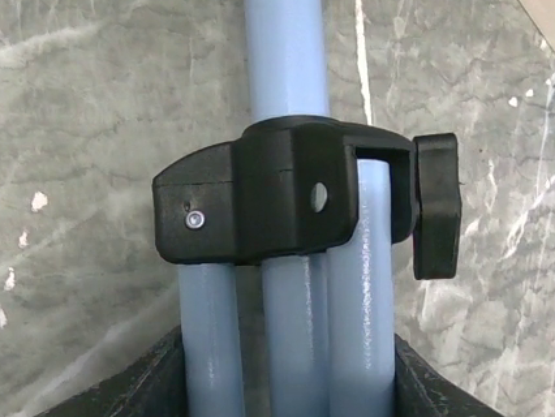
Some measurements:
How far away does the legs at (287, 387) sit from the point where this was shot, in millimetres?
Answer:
Close to 115 mm.
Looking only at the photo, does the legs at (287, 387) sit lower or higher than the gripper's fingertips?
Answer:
The legs at (287, 387) is lower in the photo.
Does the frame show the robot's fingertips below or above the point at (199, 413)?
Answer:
In the frame, the robot's fingertips are above the point at (199, 413).
